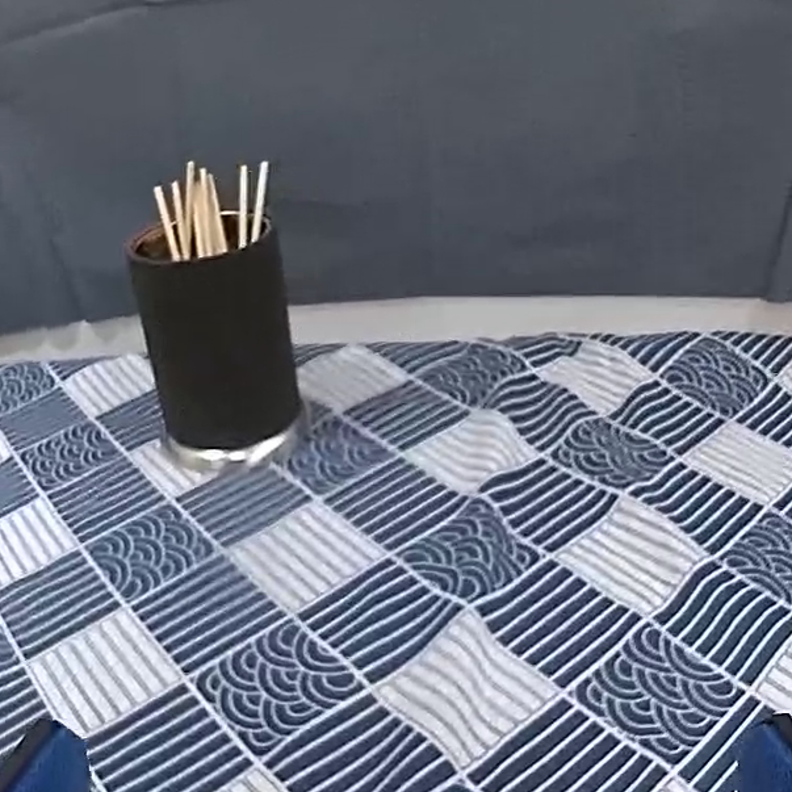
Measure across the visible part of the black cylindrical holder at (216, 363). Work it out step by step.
Actual span ~ 9.9 cm
Edges: (148, 349), (288, 329)
Span in the image = sqrt((288 - 148)**2 + (349 - 329)**2) = 141 px
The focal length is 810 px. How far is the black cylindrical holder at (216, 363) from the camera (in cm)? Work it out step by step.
Depth = focal length * actual span / span in the image = 810 * 9.9 / 141 = 56.9 cm
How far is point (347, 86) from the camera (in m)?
0.62
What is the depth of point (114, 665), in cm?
44.1
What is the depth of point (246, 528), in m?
0.53
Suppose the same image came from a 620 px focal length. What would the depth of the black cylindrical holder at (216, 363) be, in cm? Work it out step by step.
Depth = focal length * actual span / span in the image = 620 * 9.9 / 141 = 43.5 cm
